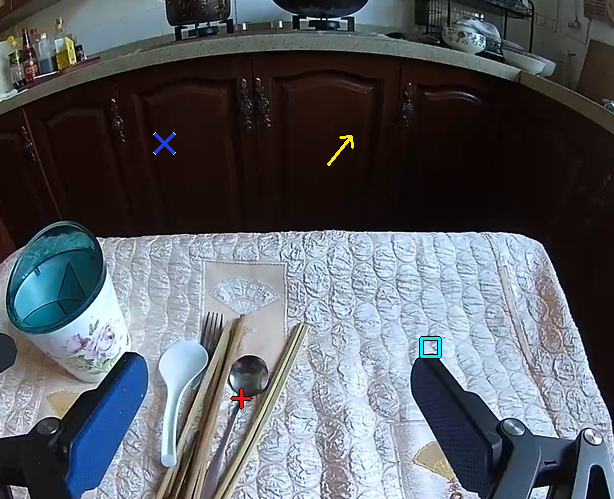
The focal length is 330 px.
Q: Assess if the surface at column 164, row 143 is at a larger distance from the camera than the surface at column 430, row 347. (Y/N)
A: Y
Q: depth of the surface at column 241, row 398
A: 29.3 cm
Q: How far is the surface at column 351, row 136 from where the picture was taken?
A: 89.6 cm
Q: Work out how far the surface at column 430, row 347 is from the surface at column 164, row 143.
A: 88.9 cm
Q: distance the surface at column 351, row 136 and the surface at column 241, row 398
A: 78.8 cm
